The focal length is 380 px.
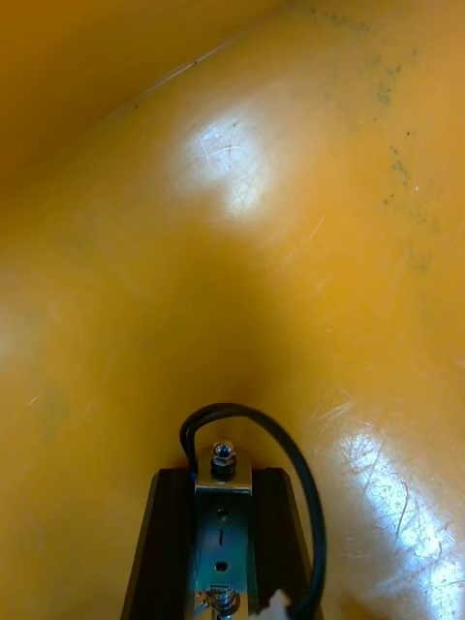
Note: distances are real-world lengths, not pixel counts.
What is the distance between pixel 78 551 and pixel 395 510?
0.296 ft

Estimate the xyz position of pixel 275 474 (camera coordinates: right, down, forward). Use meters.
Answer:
(0.013, 0.044, 0.097)

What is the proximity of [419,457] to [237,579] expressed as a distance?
2.29 inches

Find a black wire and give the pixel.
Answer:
[291, 455]

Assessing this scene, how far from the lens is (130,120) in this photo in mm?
87

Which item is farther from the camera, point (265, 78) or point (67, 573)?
point (67, 573)

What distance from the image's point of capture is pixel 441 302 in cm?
9.7

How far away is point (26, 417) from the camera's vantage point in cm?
9.9

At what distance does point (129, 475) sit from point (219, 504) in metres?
0.027

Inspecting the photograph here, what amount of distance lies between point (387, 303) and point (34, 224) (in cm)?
8.9

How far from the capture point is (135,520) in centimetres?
10.5

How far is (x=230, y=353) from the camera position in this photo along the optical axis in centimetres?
9.7

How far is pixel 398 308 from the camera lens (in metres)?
0.097

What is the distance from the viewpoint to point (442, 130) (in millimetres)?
90

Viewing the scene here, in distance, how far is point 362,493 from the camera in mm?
105

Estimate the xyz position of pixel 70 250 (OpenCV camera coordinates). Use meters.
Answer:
(-0.037, -0.012, 0.092)
